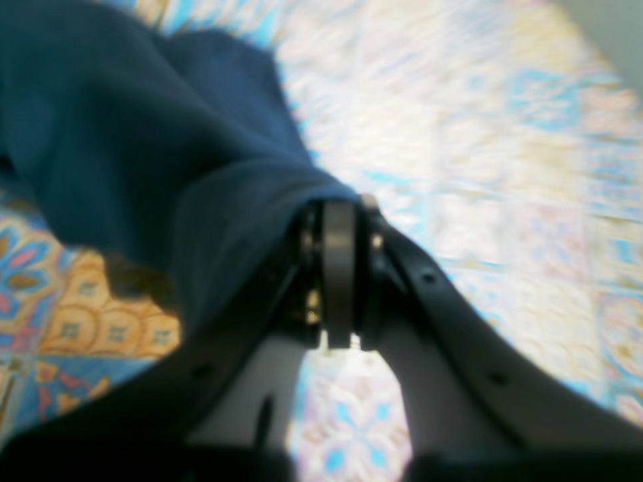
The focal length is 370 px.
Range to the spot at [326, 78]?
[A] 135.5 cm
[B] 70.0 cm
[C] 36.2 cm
[C]
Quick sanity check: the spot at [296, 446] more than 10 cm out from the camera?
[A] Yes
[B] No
[A]
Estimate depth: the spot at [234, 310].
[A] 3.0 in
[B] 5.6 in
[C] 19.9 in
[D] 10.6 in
[A]
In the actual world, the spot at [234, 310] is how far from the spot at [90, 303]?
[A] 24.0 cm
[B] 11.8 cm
[A]
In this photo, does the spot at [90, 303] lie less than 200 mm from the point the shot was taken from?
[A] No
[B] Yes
[A]
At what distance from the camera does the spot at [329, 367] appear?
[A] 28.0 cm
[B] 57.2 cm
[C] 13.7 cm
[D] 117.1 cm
[A]
